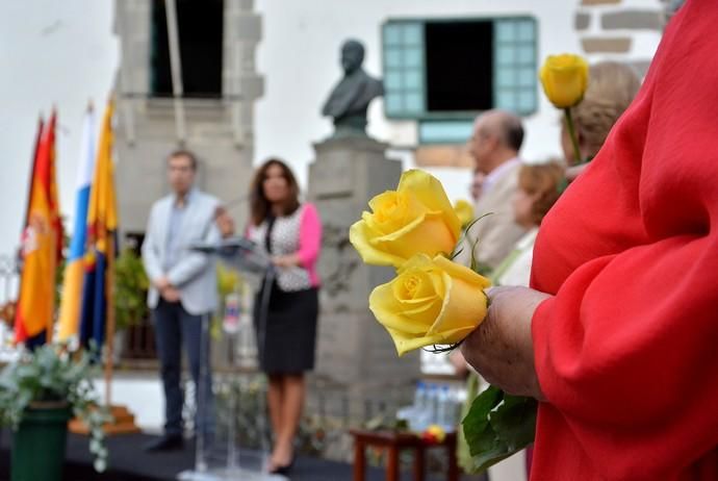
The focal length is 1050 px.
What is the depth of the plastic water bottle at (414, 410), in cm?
441.0
